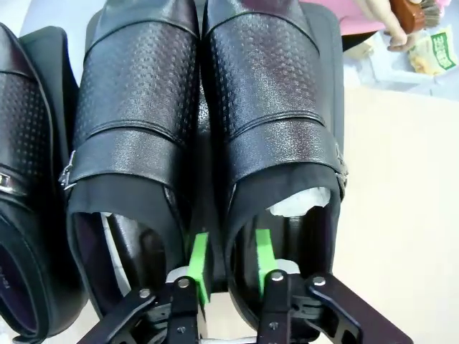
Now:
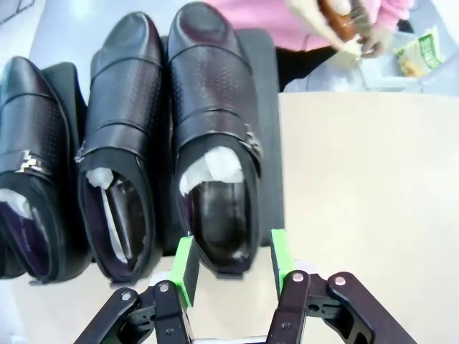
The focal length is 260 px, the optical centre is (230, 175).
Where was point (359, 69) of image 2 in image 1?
[369, 59]
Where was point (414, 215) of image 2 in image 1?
[443, 232]
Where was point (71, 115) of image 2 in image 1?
[56, 99]
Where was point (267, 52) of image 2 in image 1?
[334, 36]
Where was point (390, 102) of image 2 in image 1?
[431, 108]
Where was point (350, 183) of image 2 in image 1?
[390, 197]
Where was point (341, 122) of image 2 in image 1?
[386, 126]
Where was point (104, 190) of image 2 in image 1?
[104, 215]
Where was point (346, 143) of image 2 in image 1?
[389, 151]
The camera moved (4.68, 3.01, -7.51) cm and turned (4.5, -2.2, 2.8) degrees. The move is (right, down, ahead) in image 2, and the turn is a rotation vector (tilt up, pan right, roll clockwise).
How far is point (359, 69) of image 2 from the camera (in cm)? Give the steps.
Match in image 1: (369, 59)
Lens distortion: too large to triangulate
Depth ≈ 138.1 cm
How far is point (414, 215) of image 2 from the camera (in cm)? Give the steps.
Match in image 1: (443, 232)
Lens distortion: too large to triangulate
Depth ≈ 37.2 cm
